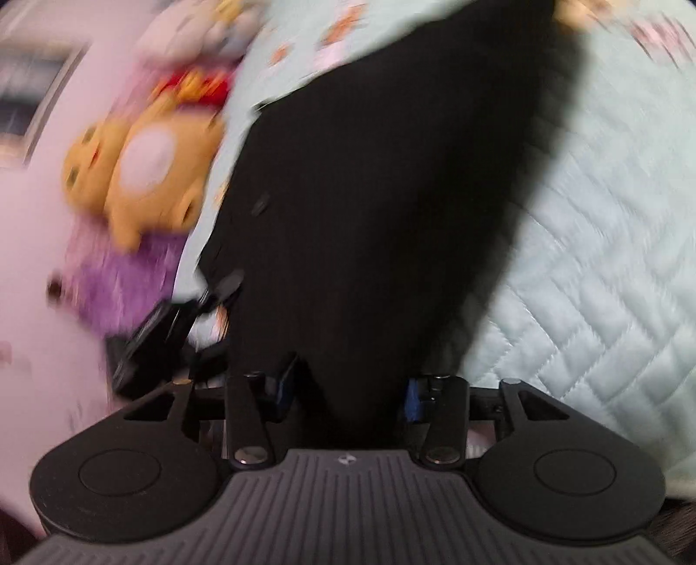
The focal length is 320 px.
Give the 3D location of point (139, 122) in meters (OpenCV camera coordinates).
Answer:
(-0.782, -0.609, 0.898)

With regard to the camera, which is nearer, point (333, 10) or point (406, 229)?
point (406, 229)

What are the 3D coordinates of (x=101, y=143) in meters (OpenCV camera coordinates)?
(-0.911, -0.522, 0.834)

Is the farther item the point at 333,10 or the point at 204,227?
the point at 204,227

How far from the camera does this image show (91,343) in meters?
0.985

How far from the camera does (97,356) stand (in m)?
0.984

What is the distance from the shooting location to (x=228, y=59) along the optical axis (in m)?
1.179

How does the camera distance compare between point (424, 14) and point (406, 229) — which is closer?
point (406, 229)

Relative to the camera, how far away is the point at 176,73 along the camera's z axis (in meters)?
1.129

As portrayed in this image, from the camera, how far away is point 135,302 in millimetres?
991

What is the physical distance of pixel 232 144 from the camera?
0.765 meters

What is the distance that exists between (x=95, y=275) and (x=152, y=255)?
0.956 feet

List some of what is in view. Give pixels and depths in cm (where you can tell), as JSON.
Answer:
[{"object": "quilt", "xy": [587, 261], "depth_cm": 11.3}, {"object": "black garment", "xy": [370, 196]}]

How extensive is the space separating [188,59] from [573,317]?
1.667 meters

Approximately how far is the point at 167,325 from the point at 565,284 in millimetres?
276

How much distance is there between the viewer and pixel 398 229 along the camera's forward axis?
5.75 inches

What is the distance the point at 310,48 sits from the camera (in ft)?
1.426

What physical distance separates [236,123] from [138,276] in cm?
66.4
